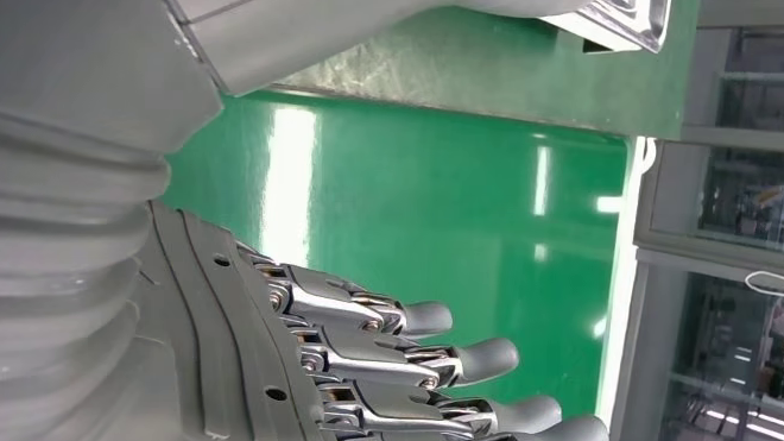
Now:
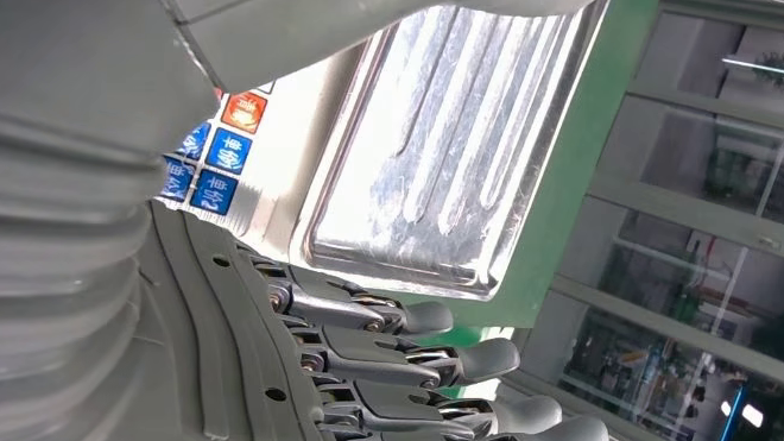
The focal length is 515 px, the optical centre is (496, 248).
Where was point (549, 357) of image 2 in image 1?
[680, 213]
